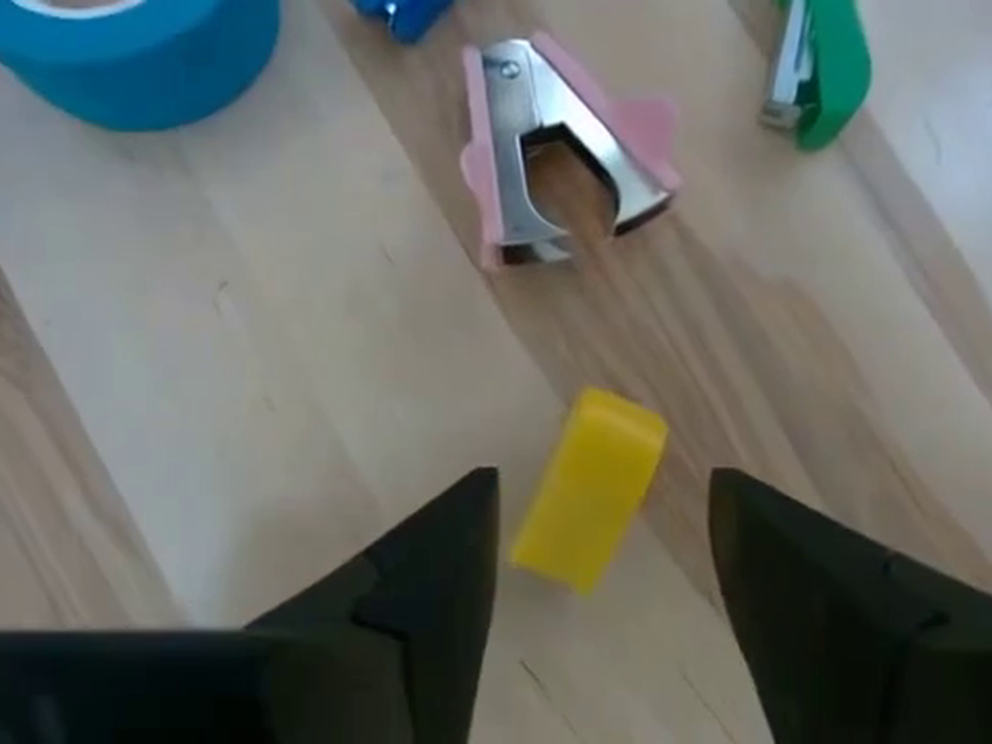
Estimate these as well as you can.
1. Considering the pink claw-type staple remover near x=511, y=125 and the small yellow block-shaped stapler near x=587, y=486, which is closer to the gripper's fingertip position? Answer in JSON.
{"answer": "small yellow block-shaped stapler"}
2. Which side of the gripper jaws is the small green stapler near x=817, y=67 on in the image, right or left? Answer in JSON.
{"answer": "right"}
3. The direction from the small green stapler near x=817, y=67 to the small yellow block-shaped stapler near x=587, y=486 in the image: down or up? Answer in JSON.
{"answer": "down"}
